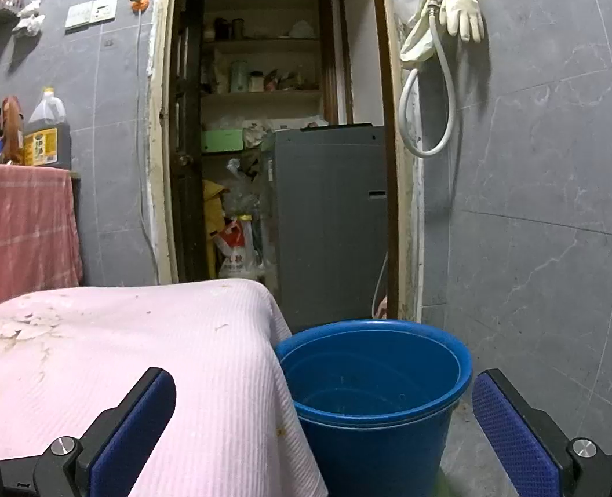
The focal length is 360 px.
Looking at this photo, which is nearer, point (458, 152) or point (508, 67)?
point (508, 67)

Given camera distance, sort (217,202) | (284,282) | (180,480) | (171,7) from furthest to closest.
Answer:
(217,202) > (284,282) > (171,7) > (180,480)

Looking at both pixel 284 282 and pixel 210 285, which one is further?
pixel 284 282

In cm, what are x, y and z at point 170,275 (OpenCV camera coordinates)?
(-37.5, 7.1, 93.2)

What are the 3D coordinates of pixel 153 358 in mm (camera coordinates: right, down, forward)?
(-127, 90, 266)

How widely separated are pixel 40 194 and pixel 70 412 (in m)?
0.647

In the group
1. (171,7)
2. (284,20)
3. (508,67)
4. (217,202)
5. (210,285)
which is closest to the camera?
(210,285)

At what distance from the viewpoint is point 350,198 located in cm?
136.0

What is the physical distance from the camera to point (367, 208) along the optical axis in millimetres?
1381

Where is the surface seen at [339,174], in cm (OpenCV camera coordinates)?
(12.8, -28.4, 133.7)

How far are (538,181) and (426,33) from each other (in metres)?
0.502

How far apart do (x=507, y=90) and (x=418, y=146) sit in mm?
331

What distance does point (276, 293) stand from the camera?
152.1 centimetres

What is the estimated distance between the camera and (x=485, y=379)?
96mm

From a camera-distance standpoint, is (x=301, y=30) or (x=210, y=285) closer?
(x=210, y=285)

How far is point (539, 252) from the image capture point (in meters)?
0.645

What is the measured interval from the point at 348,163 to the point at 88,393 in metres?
1.250

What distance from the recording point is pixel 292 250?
4.392 feet

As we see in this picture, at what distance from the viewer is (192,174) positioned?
5.506 feet

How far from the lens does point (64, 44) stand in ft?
2.458

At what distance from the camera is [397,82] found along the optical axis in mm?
962

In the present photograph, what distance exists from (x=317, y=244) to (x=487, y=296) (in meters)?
0.685

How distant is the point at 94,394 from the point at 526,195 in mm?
822
